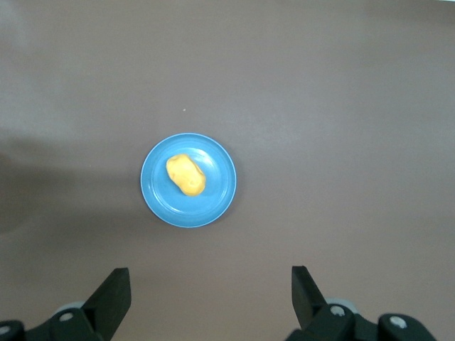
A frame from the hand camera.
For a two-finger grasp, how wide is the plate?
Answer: Approx. 19.7 centimetres
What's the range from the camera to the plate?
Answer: Approx. 58.3 centimetres
